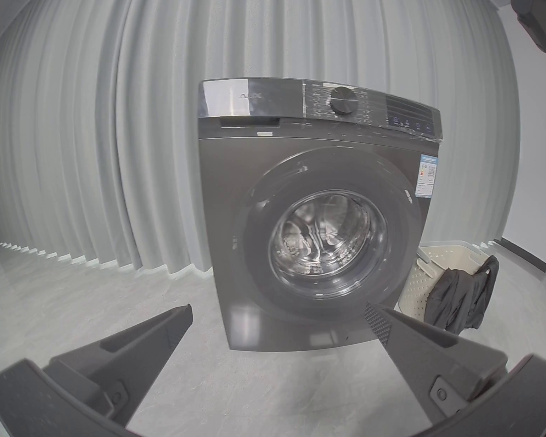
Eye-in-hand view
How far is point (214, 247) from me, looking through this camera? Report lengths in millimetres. 437mm.
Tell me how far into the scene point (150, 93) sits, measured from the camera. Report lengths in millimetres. 685mm.
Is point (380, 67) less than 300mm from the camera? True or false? False.
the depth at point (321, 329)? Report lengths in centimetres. 55.3cm.
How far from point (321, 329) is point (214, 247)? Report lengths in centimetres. 44.3cm.
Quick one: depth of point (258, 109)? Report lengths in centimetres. 32.2cm.
